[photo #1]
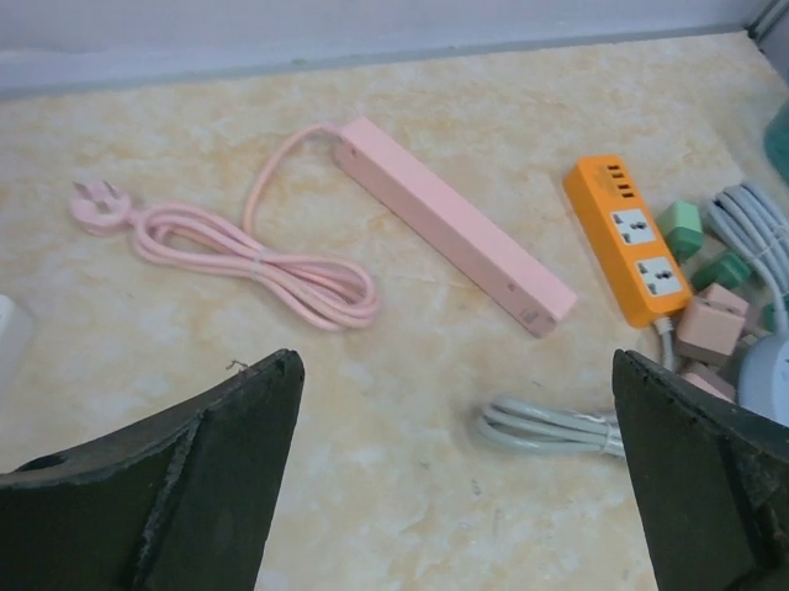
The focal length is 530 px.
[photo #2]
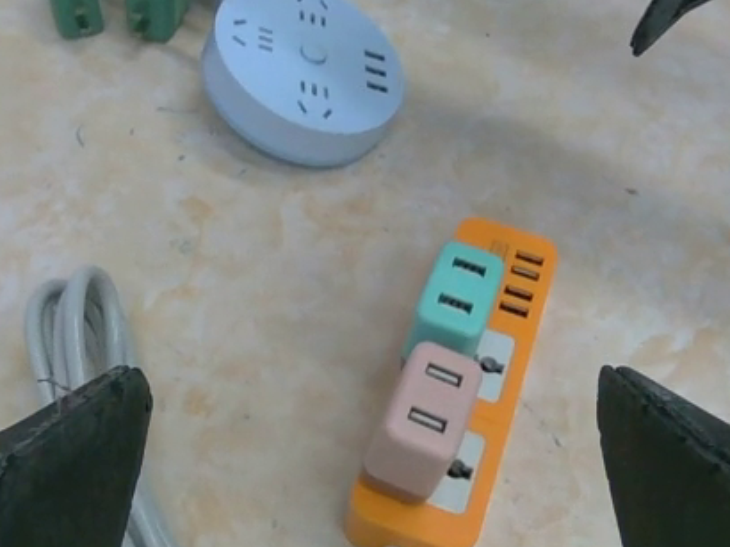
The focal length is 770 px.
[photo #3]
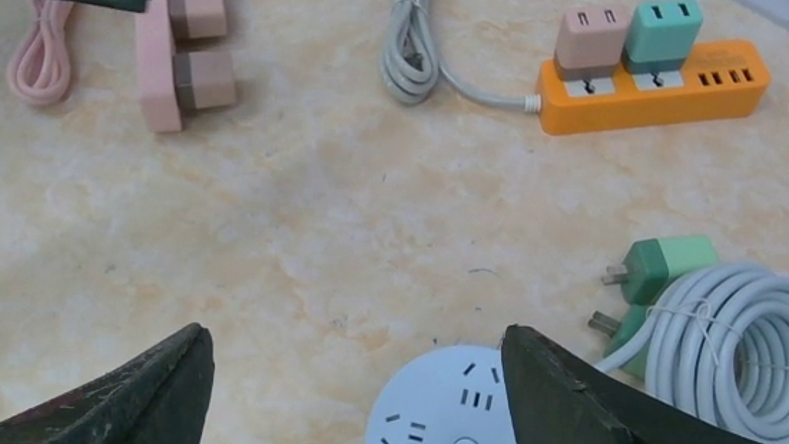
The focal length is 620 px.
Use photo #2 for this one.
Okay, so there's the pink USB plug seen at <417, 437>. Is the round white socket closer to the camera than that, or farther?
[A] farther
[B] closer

[A] farther

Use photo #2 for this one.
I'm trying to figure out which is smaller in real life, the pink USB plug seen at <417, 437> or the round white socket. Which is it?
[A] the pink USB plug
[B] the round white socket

[A] the pink USB plug

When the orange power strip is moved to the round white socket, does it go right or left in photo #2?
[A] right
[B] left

[B] left

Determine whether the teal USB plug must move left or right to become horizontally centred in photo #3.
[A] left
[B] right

[A] left

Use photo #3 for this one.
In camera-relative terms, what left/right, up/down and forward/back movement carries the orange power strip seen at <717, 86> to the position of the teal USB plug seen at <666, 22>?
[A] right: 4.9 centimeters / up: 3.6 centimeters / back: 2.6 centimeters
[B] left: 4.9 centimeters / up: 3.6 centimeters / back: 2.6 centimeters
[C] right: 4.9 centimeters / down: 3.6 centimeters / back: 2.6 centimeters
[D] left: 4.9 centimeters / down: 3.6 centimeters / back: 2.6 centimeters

[B] left: 4.9 centimeters / up: 3.6 centimeters / back: 2.6 centimeters

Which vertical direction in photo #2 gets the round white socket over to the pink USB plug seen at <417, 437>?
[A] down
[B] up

[A] down

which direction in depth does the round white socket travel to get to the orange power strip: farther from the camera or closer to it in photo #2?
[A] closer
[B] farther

[A] closer

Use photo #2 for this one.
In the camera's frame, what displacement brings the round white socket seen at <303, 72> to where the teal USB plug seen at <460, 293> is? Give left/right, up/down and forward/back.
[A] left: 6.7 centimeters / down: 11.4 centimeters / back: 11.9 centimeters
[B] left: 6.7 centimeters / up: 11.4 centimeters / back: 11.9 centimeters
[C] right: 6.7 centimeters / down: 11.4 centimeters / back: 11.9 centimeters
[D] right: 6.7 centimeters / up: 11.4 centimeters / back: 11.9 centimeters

[C] right: 6.7 centimeters / down: 11.4 centimeters / back: 11.9 centimeters

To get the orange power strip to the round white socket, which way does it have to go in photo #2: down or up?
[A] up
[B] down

[A] up

